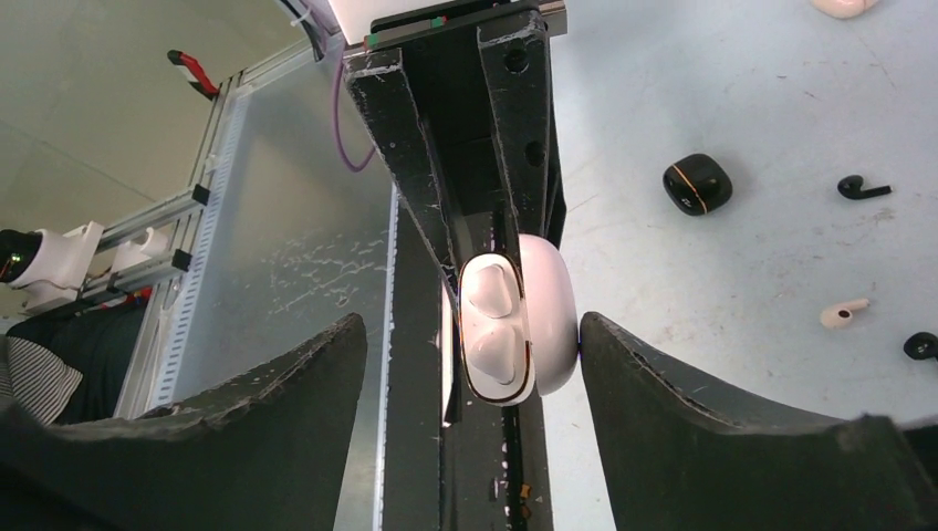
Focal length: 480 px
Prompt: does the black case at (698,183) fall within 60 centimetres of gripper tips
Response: Yes

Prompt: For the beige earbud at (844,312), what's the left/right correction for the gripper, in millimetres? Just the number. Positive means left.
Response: -249

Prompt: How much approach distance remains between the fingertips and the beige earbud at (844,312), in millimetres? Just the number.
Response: 95

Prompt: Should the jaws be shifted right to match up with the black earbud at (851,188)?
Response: Yes

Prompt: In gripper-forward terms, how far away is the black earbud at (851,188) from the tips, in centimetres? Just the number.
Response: 18.0

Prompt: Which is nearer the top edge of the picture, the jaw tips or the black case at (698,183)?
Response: The black case at (698,183)

